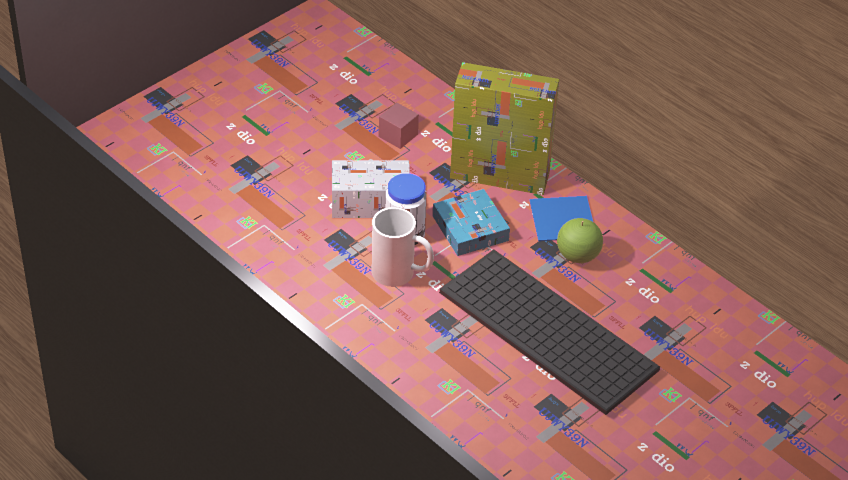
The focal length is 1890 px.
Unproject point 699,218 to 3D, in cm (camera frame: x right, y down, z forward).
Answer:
(63.8, -5.0, 437.9)

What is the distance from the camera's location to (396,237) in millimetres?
3008

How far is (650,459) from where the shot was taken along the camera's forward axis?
9.364ft

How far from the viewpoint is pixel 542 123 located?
123.51 inches

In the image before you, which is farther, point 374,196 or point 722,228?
point 722,228

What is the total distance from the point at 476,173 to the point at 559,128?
1.363 metres

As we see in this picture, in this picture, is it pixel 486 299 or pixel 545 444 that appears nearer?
pixel 545 444

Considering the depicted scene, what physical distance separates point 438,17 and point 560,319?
6.499 ft

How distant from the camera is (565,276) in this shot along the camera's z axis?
3118 millimetres

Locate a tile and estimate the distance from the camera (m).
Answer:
(557, 214), 3.216 m

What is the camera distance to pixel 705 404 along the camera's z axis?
2934 millimetres

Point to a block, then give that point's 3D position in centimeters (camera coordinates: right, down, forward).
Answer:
(398, 125), at (-4.4, -20.0, 329.2)

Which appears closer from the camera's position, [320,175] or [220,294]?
[220,294]

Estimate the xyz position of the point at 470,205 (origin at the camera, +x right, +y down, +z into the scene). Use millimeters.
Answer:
(78, -58, 3183)

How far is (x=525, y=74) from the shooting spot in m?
3.141

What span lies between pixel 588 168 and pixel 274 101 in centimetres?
127.2

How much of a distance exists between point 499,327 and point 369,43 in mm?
752

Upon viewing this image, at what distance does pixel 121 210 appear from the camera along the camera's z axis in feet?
9.898

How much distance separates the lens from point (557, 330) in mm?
3012
